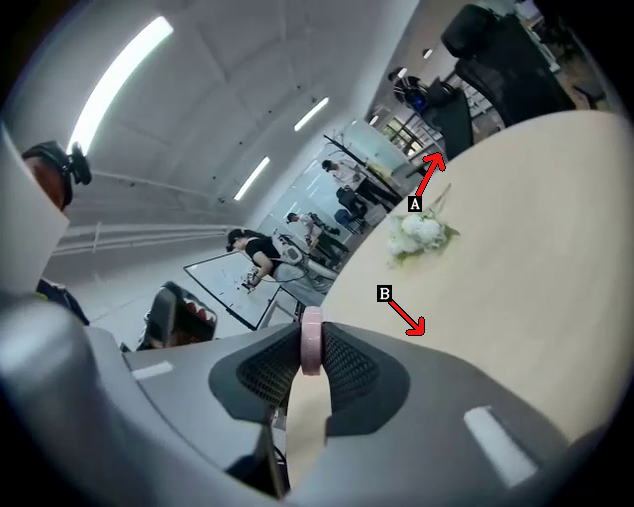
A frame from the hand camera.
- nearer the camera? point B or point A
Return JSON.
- {"result": "point B"}
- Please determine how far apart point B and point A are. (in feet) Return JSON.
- {"result_ft": 13.4}
